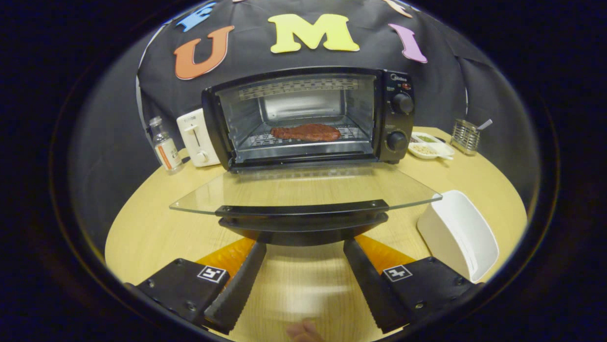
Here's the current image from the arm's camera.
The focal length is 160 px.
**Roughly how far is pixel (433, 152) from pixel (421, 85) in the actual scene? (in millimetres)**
About 533 mm.

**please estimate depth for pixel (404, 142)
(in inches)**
About 8.6 in.

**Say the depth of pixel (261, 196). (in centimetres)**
About 24.4 cm.

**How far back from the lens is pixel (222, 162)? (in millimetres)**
About 266 mm.

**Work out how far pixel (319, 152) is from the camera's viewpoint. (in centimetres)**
About 27.1 cm.

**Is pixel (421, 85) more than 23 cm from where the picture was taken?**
Yes.

